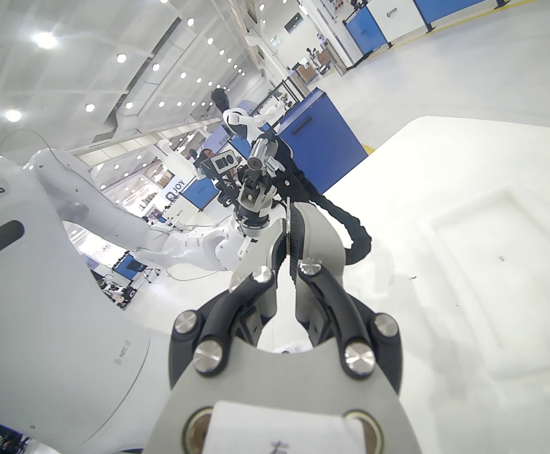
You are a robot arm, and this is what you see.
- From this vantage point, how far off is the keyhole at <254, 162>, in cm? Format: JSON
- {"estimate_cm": 26.5}
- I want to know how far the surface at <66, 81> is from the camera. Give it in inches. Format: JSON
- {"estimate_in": 117.3}
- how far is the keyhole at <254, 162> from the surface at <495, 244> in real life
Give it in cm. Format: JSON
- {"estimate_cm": 36.9}
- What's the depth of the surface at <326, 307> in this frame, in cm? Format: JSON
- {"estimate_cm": 7.3}
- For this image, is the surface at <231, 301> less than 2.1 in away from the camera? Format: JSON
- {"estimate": false}
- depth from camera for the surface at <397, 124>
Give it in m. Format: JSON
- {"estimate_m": 1.972}
